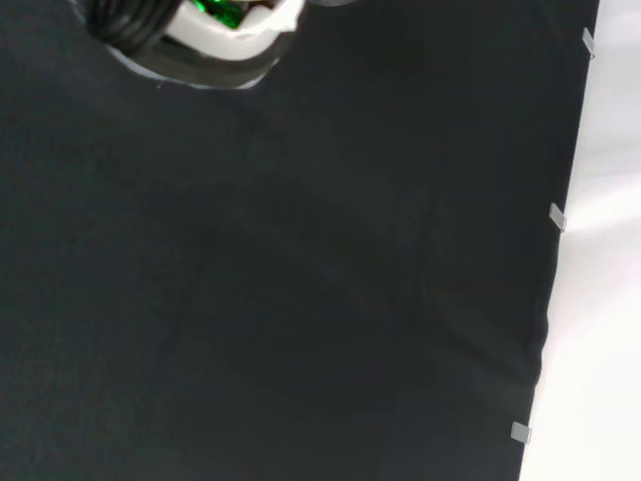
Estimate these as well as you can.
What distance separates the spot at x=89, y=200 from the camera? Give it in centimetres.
31.3

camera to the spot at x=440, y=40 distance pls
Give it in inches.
21.9

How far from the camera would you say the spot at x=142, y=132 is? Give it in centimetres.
33.5

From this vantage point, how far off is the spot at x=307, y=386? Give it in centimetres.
43.3

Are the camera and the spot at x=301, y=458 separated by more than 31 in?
No

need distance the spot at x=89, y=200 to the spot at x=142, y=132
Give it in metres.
0.048

